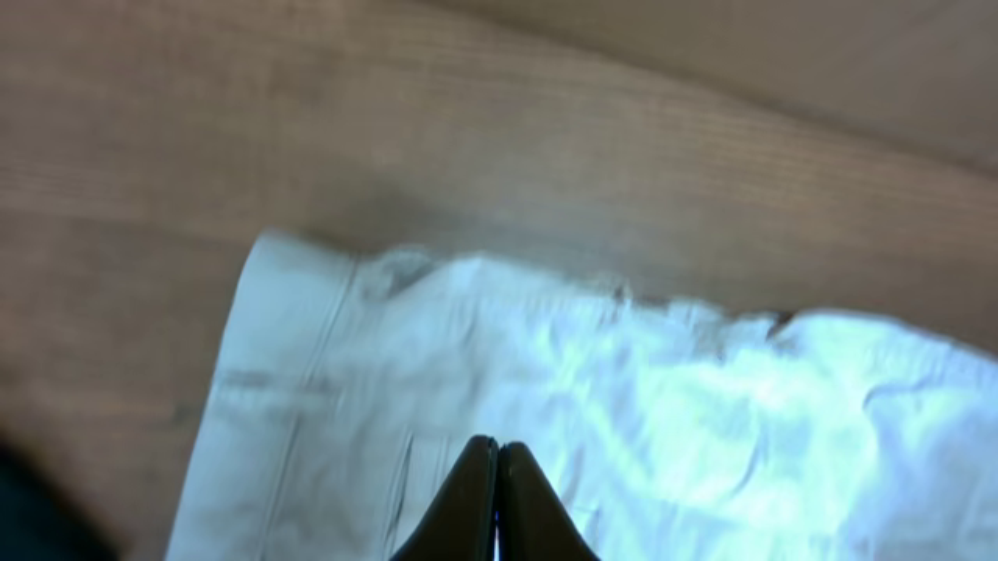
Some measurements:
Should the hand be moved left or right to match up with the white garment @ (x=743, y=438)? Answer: Right
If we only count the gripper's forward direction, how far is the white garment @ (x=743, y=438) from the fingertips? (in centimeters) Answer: About 14.6 centimeters
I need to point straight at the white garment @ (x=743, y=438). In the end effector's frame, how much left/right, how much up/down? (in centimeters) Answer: 13.7 centimeters right and 13.2 centimeters down
